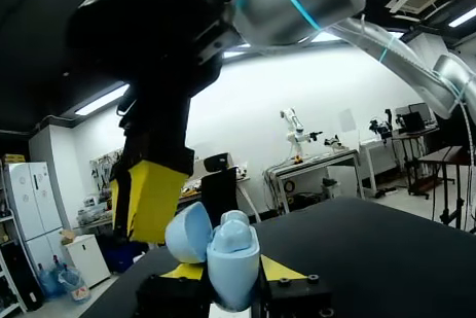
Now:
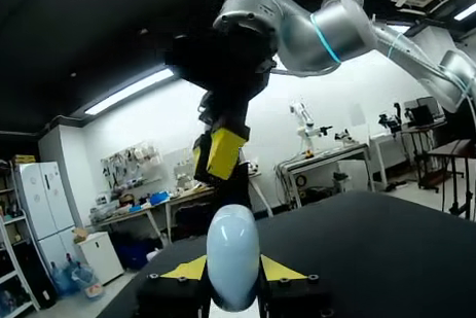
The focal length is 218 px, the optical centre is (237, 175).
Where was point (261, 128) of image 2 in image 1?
[251, 133]
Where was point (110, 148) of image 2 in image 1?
[99, 150]
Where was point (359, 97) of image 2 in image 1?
[350, 103]
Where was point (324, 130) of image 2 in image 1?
[314, 135]
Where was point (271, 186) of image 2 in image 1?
[260, 191]
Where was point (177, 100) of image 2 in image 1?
hidden
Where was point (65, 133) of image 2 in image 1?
[55, 133]
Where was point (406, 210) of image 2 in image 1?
[396, 217]
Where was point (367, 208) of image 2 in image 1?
[355, 214]
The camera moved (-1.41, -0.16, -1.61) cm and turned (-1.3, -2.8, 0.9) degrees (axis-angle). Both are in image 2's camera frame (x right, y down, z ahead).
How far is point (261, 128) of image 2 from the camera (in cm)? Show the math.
Match in image 1: (251, 133)
Lens distortion: small
Corrected for the turn = (251, 133) rotated by (1.3, 2.8, -0.9) degrees = (261, 127)
Disparity in y = 127 - 128 = -1 px, too small to triangulate
Depth ≈ 303.1 cm
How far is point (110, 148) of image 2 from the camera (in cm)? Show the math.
Match in image 1: (99, 150)
Lens distortion: too large to triangulate
Depth ≈ 330.9 cm
